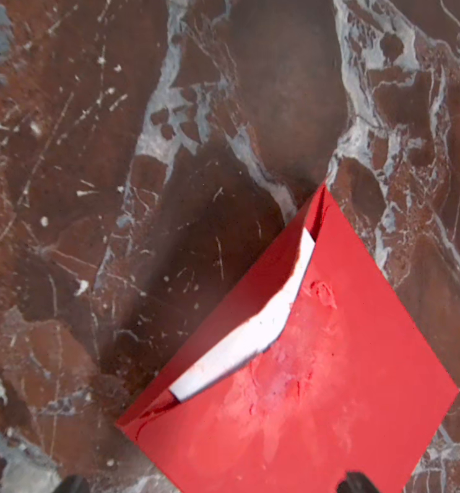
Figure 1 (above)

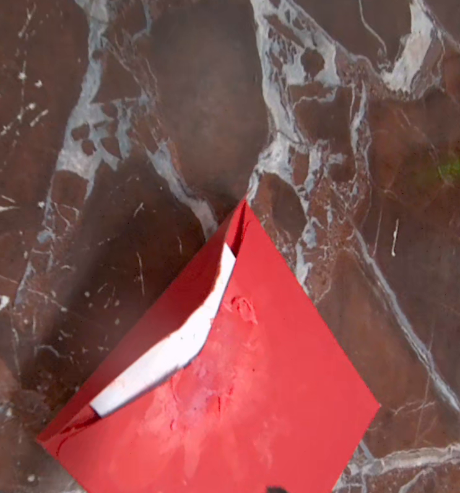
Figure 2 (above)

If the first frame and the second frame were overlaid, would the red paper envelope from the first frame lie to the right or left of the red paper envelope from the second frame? right
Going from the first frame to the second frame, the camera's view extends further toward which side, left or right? right
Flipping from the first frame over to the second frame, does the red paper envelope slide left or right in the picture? left
